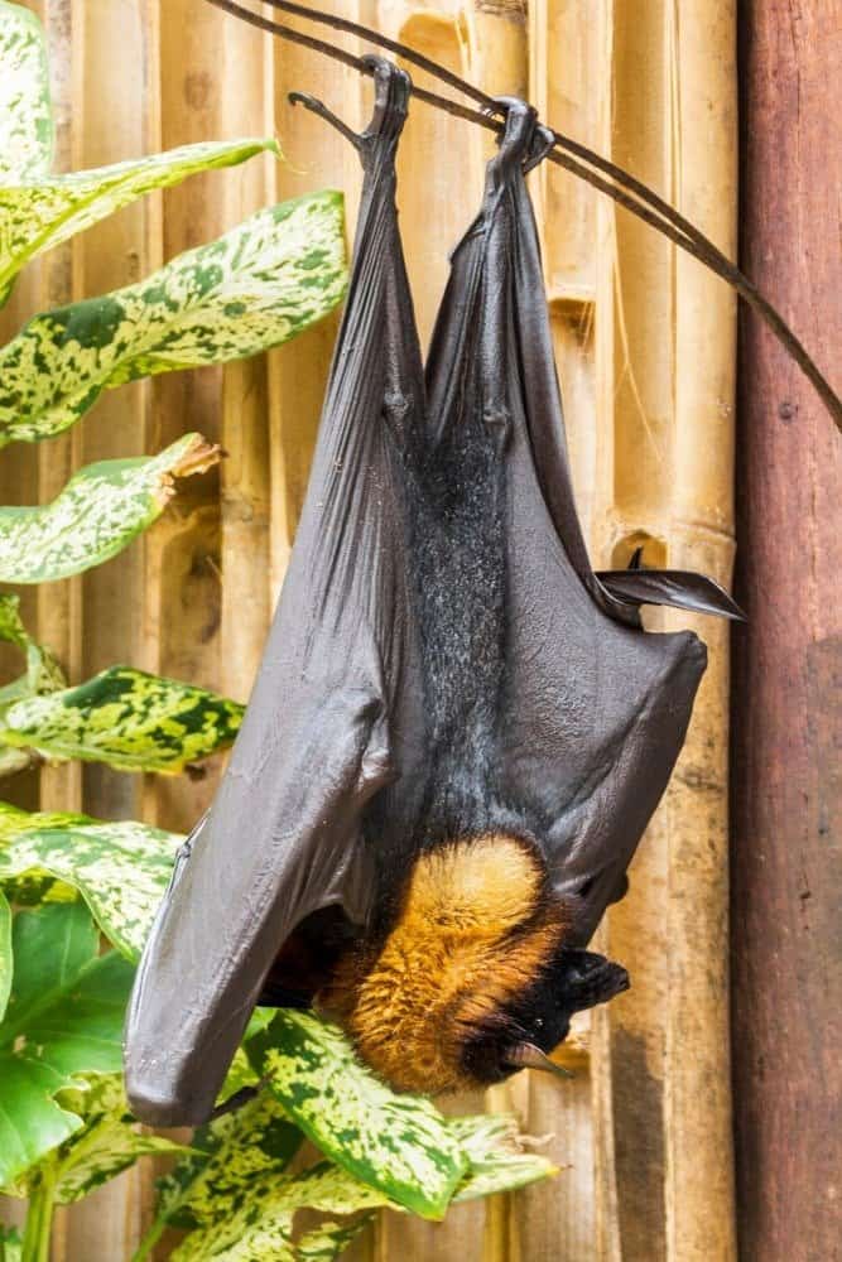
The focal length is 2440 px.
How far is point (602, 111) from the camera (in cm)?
106.9
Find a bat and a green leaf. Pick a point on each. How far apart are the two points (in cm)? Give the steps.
Bat: at (428, 702), depth ≈ 93.1 cm
Green leaf: at (360, 1114), depth ≈ 97.2 cm
Gap in the image plane ≈ 16.8 cm
Depth gap = 97.2 − 93.1 = 4.1 cm
Straight-line distance = √(gap in the image plane² + depth gap²) = √(16.8² + 4.1²) = 17.3 cm
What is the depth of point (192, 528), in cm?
119.3
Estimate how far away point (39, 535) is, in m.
1.023
